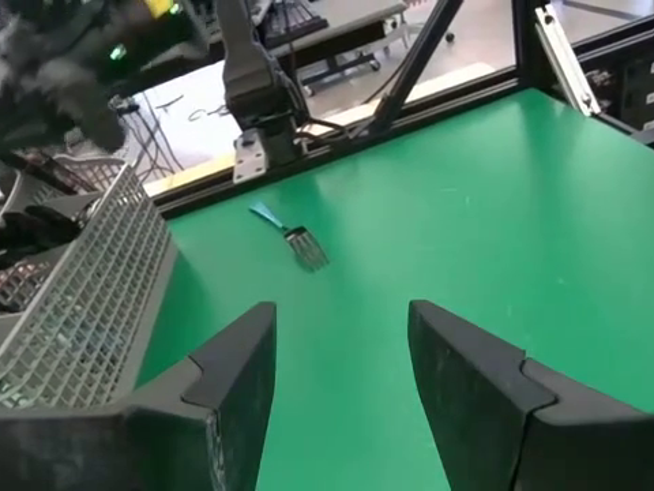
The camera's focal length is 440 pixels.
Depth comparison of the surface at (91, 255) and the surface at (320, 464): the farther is the surface at (91, 255).
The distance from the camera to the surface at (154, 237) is 518 mm.
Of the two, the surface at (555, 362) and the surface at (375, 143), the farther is the surface at (375, 143).
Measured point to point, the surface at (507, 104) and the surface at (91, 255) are 541 mm apart.
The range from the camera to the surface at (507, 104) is 604 mm.
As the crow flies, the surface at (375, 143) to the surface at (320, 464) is 452 mm.
